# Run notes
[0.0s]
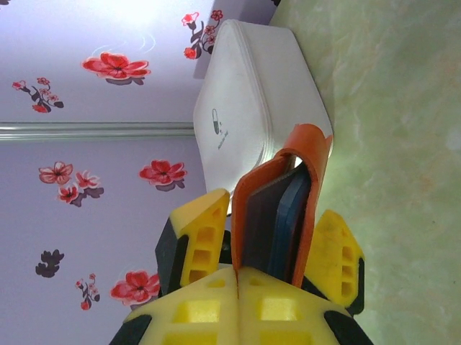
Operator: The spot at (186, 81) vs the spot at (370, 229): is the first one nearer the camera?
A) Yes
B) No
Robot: B)
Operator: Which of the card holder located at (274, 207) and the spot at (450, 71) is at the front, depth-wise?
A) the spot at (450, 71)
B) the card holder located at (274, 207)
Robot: B)
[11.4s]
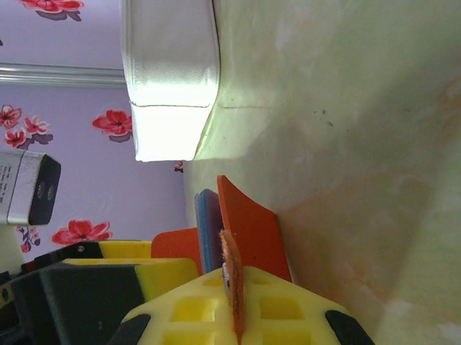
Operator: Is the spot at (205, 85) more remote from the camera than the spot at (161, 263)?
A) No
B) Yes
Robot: B)
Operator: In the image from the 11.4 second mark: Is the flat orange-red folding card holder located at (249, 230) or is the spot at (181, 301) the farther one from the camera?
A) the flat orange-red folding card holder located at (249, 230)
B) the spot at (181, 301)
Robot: A)
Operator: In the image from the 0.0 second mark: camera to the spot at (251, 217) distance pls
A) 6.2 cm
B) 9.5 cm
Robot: B)
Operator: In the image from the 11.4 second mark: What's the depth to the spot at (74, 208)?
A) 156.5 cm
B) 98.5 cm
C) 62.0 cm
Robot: C)
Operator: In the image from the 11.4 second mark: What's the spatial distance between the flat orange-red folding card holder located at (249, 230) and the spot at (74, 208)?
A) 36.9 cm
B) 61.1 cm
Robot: B)
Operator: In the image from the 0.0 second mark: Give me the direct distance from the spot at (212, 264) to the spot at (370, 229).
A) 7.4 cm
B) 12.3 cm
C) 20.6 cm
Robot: C)
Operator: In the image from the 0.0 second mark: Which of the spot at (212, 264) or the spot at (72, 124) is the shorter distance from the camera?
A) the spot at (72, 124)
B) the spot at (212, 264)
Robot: B)
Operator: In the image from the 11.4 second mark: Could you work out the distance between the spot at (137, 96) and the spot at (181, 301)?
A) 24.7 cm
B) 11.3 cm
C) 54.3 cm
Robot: A)
